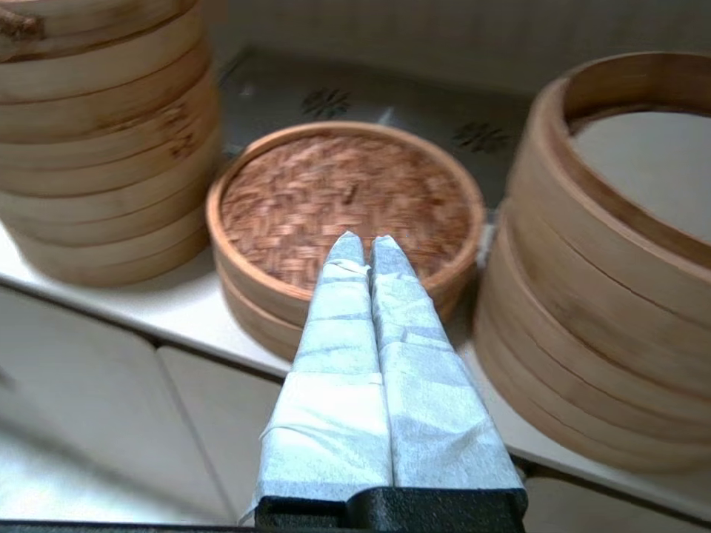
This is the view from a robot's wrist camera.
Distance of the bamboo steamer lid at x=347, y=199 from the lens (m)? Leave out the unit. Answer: 0.485
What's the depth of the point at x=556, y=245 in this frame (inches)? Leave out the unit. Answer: 13.3
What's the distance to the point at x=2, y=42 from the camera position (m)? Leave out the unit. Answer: 0.336
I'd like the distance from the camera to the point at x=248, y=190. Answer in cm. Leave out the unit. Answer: 50.0
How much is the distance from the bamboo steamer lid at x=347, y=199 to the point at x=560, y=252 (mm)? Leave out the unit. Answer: 216
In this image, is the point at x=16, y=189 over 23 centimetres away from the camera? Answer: yes
